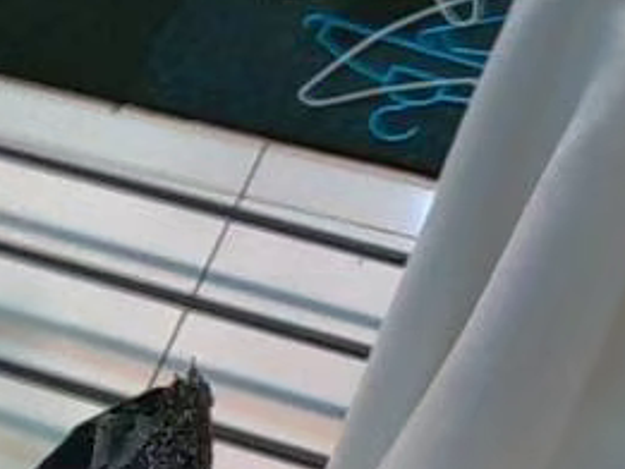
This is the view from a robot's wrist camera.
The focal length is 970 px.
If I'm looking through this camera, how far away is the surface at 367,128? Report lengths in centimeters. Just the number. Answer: 114
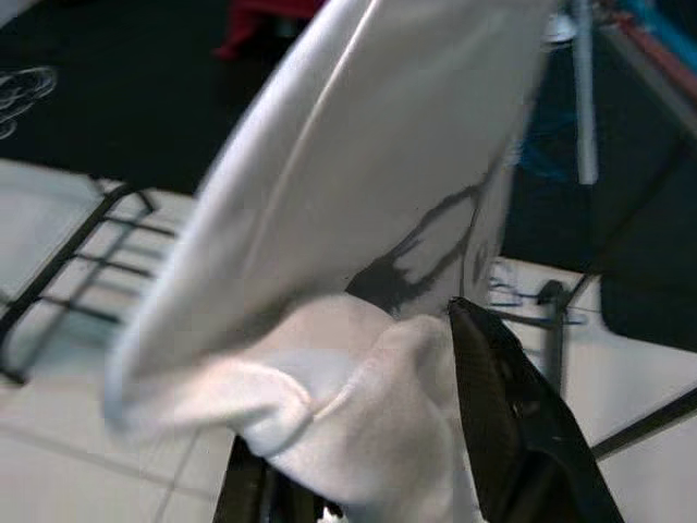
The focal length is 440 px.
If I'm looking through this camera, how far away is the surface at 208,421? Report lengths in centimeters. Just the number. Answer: 6
